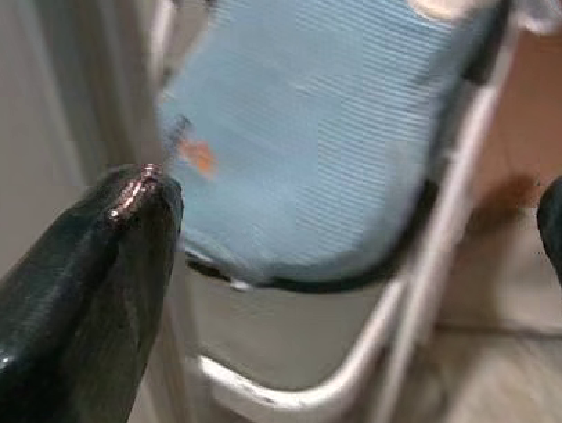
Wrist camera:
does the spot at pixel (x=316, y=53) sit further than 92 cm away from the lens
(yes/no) no
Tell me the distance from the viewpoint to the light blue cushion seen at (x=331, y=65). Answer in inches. 20.1 in
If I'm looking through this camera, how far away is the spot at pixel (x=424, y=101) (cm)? 50.1 cm
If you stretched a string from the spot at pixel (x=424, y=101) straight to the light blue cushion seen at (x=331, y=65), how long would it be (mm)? 93 mm
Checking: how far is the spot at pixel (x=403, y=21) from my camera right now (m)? 0.481 m
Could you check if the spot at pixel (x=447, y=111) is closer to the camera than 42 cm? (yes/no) no
